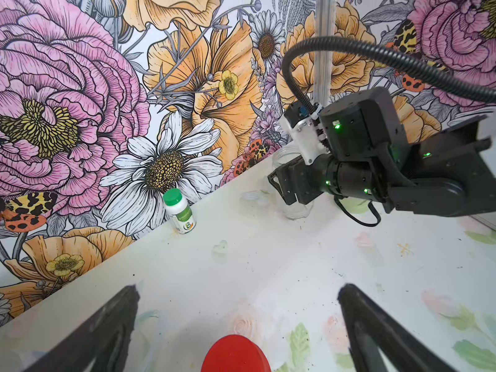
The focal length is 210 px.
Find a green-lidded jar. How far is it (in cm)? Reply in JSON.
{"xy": [178, 211], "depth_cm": 46.9}
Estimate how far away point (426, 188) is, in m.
0.20
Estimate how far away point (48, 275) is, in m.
0.44
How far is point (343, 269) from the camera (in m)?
0.38
